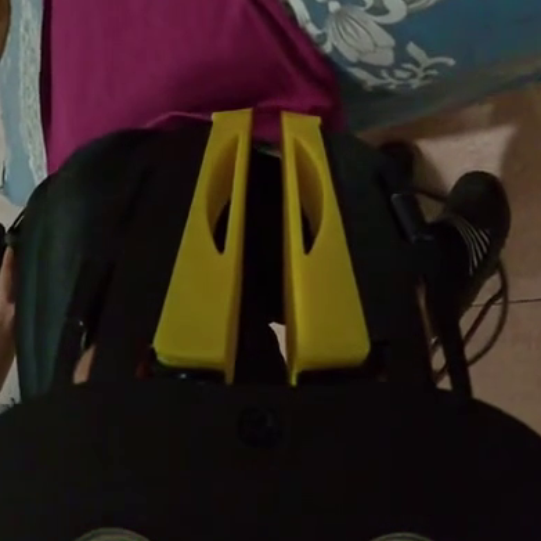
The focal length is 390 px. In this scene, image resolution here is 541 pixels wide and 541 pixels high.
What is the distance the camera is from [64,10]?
0.593 meters

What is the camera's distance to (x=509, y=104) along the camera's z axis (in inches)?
29.97

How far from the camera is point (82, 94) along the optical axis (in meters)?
0.579

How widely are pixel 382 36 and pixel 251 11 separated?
3.90 inches

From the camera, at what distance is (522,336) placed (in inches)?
38.11

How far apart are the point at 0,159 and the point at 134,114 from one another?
171.8 centimetres

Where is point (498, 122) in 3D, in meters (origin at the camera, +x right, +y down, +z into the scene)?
(0.561, -0.318, 0.801)

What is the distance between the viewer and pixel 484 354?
107.3cm

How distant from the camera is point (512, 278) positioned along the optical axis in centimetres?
93.4

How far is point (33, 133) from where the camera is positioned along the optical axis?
1.039 metres

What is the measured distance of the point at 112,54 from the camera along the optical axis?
448 mm

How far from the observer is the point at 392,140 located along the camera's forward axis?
40.04 inches

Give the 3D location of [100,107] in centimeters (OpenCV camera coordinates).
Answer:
(-26.6, -23.6, 52.4)

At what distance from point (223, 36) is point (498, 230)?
802 mm

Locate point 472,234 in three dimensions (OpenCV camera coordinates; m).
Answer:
(0.422, -0.053, 0.762)
